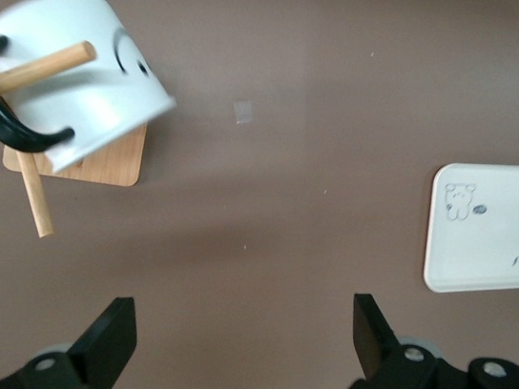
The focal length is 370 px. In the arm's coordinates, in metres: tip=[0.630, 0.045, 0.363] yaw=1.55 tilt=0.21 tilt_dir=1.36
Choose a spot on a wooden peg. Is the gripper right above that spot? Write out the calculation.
Wooden peg: at (42, 67)
Where the gripper would land: (208, 176)
Error right in the picture ≈ -0.088 m
Error up in the picture ≈ 0.108 m
Picture right, in the arm's axes = (cos(yaw), sin(yaw)) = (cos(1.55), sin(1.55)) = (0.021, 1.000)
Picture up, in the arm's axes = (-sin(yaw), cos(yaw)) = (-1.000, 0.021)
Move = error right · picture right + error up · picture up = -0.088 · (0.021, 1.000) + 0.108 · (-1.000, 0.021) = (-0.110, -0.086) m
Target = tip + move = (0.630, 0.045) + (-0.110, -0.086) = (0.520, -0.041) m
Length of the move = √((-0.110)² + (-0.086)²) = 0.140 m
Lined up (within 0.02 m)? 0.140 ≥ 0.02, so no
